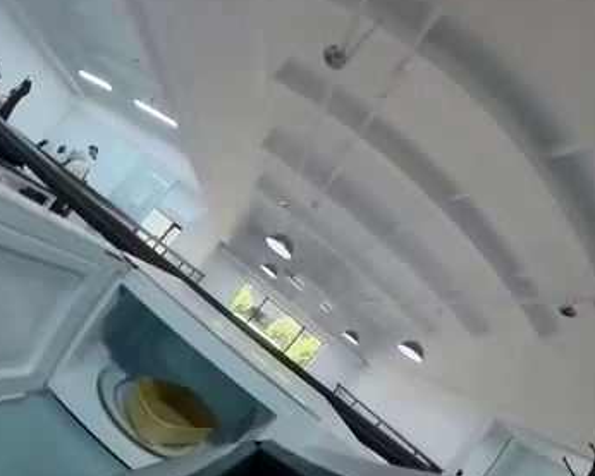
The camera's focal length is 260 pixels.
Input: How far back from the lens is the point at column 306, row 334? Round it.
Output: Roughly 628cm.
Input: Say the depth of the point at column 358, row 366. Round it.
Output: It's roughly 624cm from the lens.
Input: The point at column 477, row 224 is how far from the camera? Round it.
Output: Around 340cm.
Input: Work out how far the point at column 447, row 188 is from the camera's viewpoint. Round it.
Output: About 339cm.
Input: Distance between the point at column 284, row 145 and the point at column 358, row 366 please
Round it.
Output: Approximately 548cm.
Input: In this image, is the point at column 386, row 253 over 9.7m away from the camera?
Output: No.
